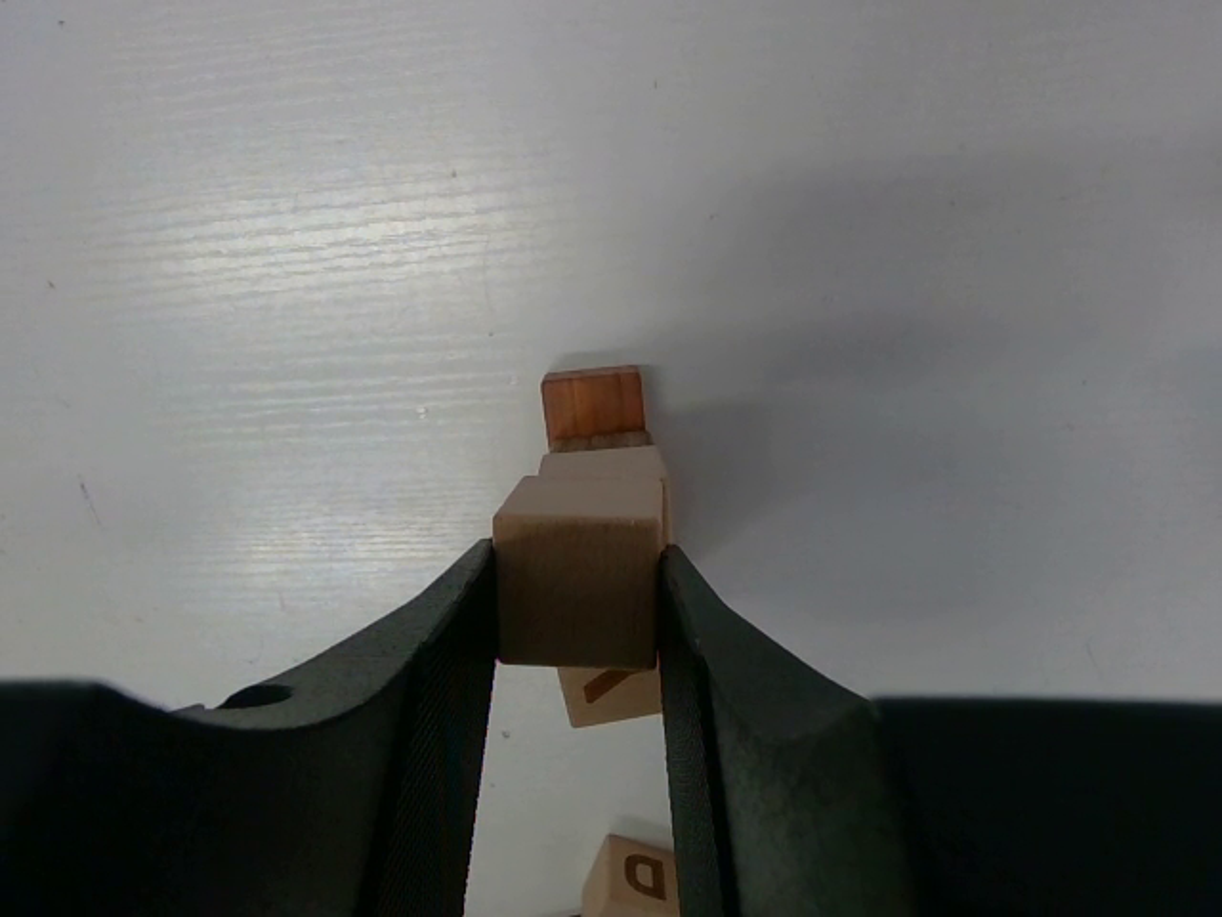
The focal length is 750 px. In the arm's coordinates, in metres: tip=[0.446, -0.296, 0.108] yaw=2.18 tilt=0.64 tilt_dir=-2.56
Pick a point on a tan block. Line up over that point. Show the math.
Tan block: pixel (579, 539)
Where the gripper would land: (578, 551)
Gap right in the image ≈ 0.000 m
Gap up in the image ≈ 0.006 m
Image right, in the arm's axes = (cos(yaw), sin(yaw)) = (cos(2.18), sin(2.18)) = (-0.572, 0.820)
Image up, in the arm's axes = (-sin(yaw), cos(yaw)) = (-0.820, -0.572)
Move = gap right × image right + gap up × image up = 0.000 × (-0.572, 0.820) + 0.006 × (-0.820, -0.572) = (-0.005, -0.003) m
New position = tip + move = (0.446, -0.296) + (-0.005, -0.003) = (0.441, -0.299) m
Length of the move = √((-0.005)² + (-0.003)²) = 0.006 m
Already lined up (within 0.02 m)? 0.006 < 0.02, so yes
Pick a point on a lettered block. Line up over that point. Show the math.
Lettered block: pixel (600, 696)
Where the gripper would land: (578, 551)
Gap right in the image ≈ 0.005 m
Gap up in the image ≈ -0.045 m
Image right, in the arm's axes = (cos(yaw), sin(yaw)) = (cos(2.18), sin(2.18)) = (-0.572, 0.820)
Image up, in the arm's axes = (-sin(yaw), cos(yaw)) = (-0.820, -0.572)
Move = gap right × image right + gap up × image up = 0.005 × (-0.572, 0.820) + (-0.045) × (-0.820, -0.572) = (0.034, 0.030) m
New position = tip + move = (0.446, -0.296) + (0.034, 0.030) = (0.480, -0.266) m
Length of the move = √(0.034² + 0.030²) = 0.045 m
Already lined up (within 0.02 m)? 0.045 ≥ 0.02, so no
